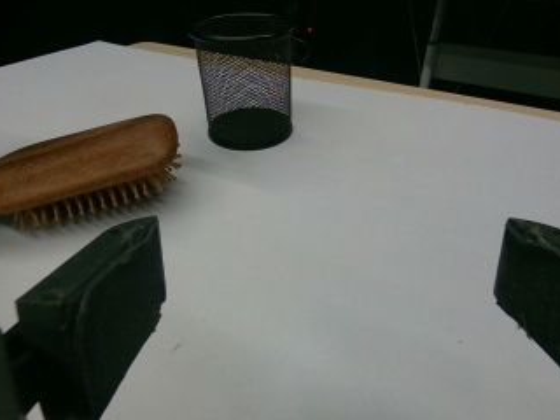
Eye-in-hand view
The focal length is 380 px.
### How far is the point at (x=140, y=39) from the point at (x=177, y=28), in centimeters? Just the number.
15.2

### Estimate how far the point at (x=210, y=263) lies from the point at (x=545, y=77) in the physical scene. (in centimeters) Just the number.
168.5

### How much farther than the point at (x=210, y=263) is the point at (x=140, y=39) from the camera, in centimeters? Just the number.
130.7

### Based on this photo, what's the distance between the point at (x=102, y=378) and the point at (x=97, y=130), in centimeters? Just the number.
24.8

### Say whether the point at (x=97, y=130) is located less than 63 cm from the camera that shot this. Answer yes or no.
Yes

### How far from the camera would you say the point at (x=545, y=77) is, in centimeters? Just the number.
142.1

